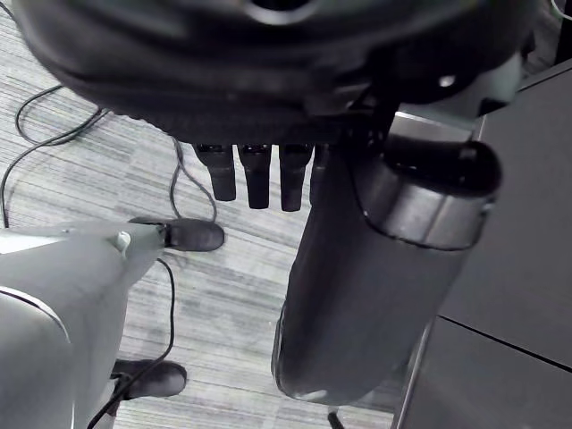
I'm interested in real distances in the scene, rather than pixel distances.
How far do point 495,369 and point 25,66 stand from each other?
0.944 meters

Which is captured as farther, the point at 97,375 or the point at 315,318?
the point at 97,375

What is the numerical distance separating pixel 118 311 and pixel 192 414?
1.735ft

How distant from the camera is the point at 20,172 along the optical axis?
0.522m

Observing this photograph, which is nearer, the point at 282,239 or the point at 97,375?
the point at 97,375

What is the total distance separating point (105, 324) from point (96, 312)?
17 millimetres

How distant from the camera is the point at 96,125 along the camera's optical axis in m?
0.552

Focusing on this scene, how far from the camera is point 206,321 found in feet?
2.021

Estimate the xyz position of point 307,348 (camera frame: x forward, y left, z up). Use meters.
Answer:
(0.075, -0.003, -0.034)

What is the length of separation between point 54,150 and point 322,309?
697mm

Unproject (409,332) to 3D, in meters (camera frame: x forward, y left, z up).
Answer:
(0.068, -0.028, -0.028)

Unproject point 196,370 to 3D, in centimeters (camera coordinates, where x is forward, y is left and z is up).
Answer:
(61.6, 23.1, -33.4)

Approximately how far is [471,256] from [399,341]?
433 millimetres

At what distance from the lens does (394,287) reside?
0.059m

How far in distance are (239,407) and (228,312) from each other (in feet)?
0.771

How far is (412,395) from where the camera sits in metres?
0.446

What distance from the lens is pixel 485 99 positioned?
0.053m

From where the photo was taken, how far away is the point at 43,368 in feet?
0.430

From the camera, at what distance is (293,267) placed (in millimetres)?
78

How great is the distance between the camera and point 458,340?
40.1cm

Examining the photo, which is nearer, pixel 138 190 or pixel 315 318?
pixel 315 318

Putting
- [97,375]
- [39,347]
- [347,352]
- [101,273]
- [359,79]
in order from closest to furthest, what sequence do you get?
[359,79]
[347,352]
[39,347]
[97,375]
[101,273]

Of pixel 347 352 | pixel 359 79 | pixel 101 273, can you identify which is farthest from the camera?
pixel 101 273
